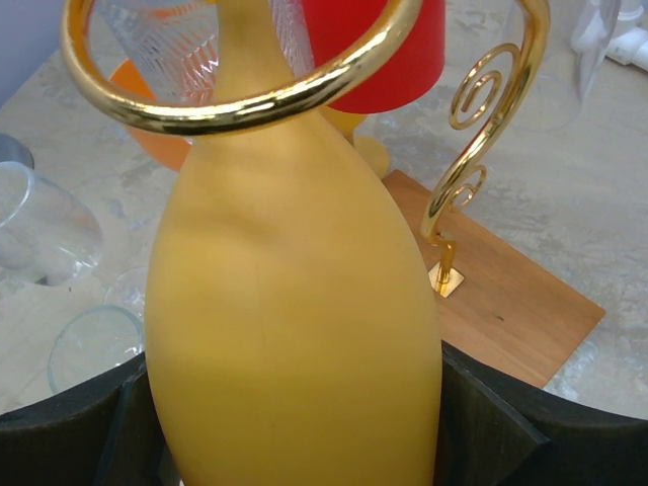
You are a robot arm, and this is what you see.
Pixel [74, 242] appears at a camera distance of 12 inches.
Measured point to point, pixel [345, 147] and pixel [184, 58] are 4 inches apart.
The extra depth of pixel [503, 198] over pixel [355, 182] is 13 inches.
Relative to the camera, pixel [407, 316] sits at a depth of 3 inches.
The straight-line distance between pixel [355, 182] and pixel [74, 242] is 11 inches.
